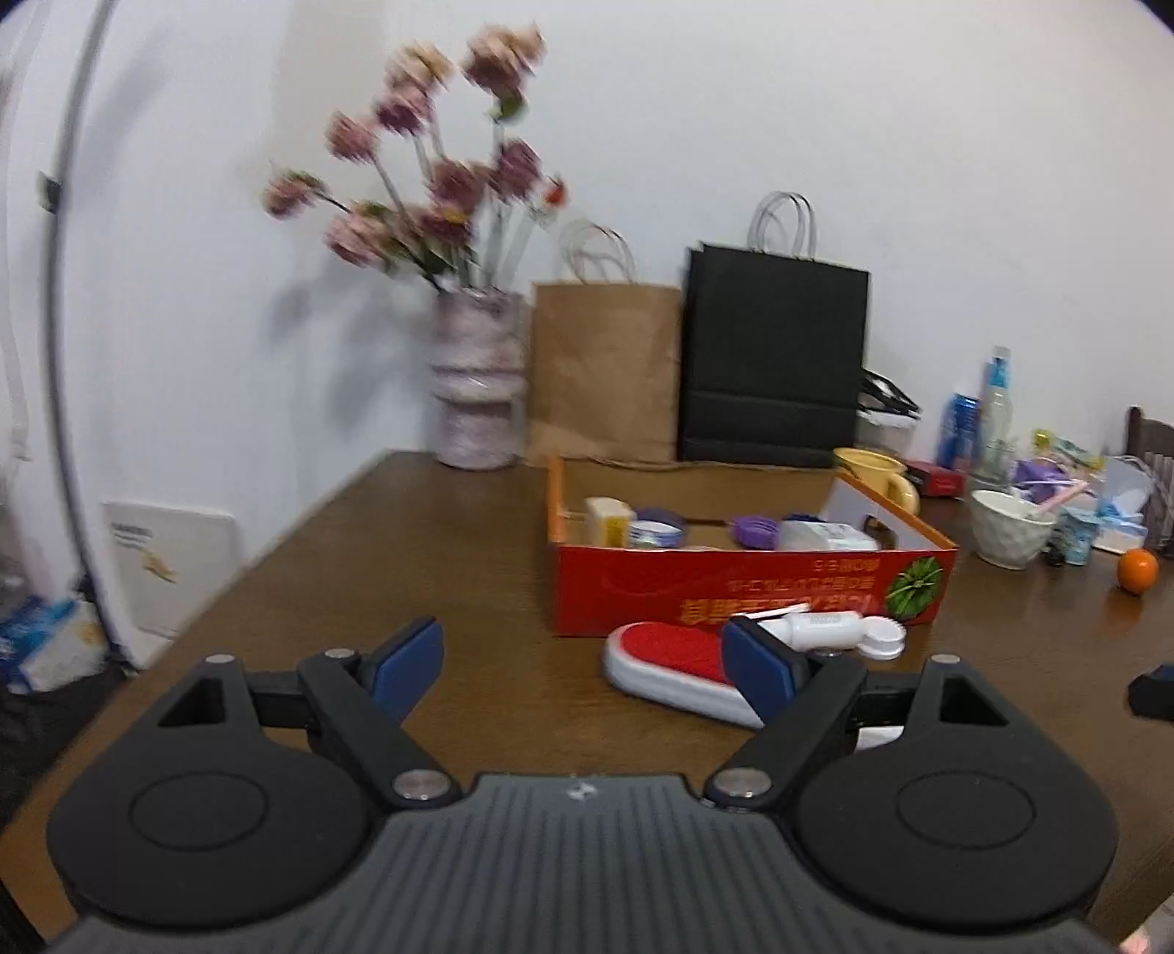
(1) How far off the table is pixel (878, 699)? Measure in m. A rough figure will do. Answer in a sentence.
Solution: It's 0.15 meters up.
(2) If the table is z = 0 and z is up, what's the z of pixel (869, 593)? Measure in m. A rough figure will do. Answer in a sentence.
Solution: Its height is 0.04 meters.
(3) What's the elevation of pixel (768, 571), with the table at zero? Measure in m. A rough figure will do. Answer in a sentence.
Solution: It's 0.06 meters up.
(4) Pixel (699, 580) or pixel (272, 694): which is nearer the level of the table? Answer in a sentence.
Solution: It's pixel (699, 580).
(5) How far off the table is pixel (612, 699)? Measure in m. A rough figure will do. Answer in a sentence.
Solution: It's 0.00 meters up.
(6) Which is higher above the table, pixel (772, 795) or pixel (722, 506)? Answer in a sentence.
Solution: Pixel (772, 795) is higher.
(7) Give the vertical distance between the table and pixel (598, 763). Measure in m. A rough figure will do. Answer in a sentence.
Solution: Its height is 0.00 meters.
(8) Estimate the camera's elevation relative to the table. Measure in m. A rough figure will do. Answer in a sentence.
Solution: The camera is at 0.22 meters.
